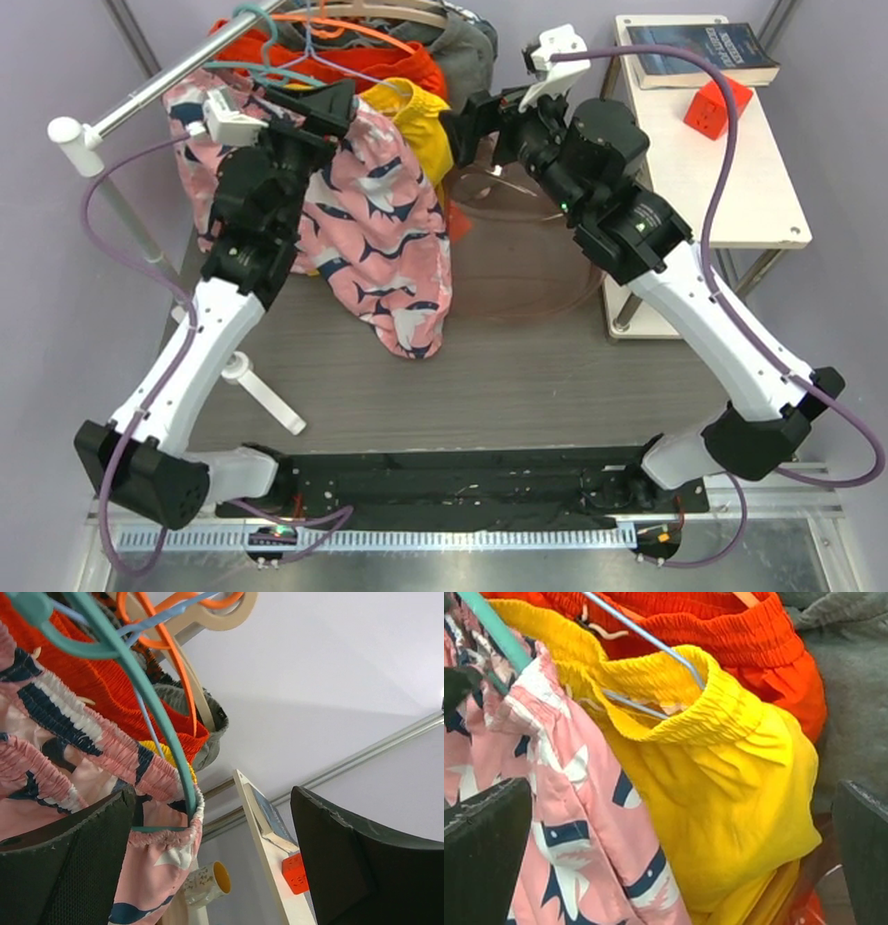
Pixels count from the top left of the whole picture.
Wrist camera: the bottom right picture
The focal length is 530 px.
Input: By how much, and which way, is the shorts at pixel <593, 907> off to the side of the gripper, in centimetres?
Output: Left by 5.9cm.
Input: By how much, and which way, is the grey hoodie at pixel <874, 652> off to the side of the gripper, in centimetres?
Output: Right by 13.5cm.
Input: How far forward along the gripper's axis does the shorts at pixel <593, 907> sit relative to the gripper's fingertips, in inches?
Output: 1.9in.
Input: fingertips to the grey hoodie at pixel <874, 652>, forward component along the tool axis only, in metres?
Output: 0.202m.
